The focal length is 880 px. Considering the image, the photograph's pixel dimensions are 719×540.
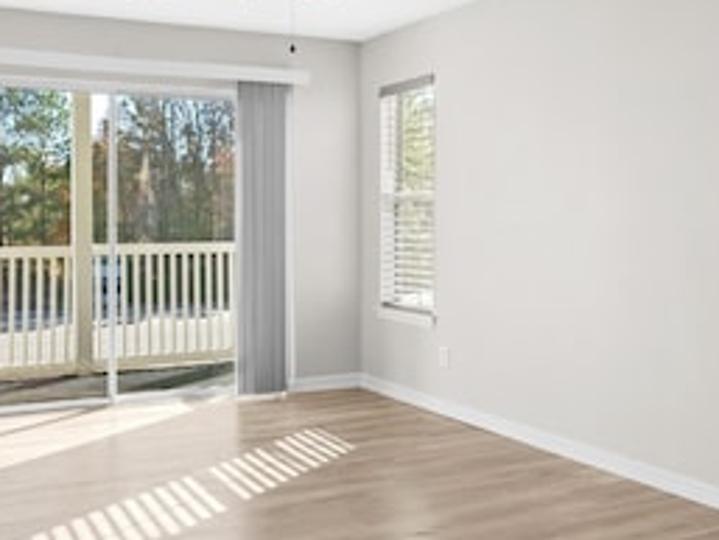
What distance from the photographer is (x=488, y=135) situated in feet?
16.5

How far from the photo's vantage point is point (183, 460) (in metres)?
4.32

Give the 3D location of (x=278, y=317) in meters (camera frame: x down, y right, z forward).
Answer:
(0.31, -0.56, 5.85)

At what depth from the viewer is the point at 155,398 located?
5595 mm

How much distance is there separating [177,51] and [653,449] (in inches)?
137

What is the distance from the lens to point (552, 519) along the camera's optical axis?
3.70m

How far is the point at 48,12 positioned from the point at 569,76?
2.94 meters

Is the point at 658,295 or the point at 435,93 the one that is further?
the point at 435,93

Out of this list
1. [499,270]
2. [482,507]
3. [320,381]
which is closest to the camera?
[482,507]

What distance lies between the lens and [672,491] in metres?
4.08

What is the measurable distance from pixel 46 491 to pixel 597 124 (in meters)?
3.06

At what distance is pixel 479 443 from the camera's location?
4823 mm

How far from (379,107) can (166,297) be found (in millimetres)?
1907

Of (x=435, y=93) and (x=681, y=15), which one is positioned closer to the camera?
(x=681, y=15)

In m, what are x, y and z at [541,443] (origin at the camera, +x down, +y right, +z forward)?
(0.88, 0.91, 4.76)

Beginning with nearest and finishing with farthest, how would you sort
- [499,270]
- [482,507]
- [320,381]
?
[482,507] → [499,270] → [320,381]

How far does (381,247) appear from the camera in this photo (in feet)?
19.7

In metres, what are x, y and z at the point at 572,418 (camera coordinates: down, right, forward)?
(0.72, 1.02, 4.59)

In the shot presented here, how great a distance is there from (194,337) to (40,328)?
1.02 meters

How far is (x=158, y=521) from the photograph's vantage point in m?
3.46

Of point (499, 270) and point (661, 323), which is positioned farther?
point (499, 270)

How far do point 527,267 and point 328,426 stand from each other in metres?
1.42

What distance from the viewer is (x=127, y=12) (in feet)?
16.4
